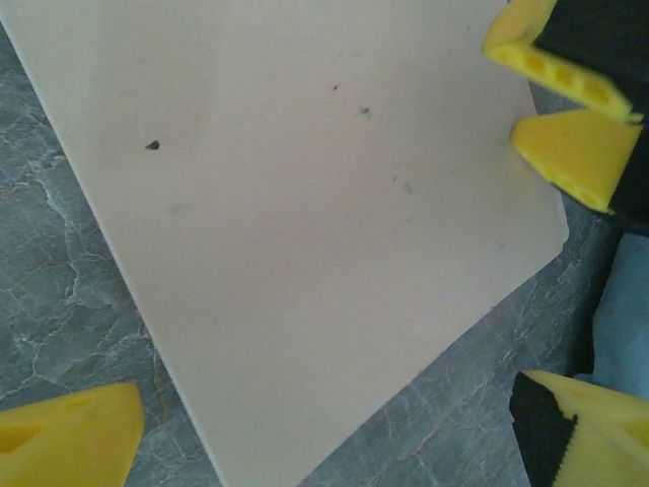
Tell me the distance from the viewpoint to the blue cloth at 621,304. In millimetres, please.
238 millimetres
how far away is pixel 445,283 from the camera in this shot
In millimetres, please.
198 millimetres
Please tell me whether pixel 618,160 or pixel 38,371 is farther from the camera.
Pixel 618,160
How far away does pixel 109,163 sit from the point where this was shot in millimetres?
129 millimetres
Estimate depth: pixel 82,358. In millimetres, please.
125 millimetres
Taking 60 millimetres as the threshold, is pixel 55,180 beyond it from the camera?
Yes
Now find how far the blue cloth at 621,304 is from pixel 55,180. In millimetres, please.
293 millimetres
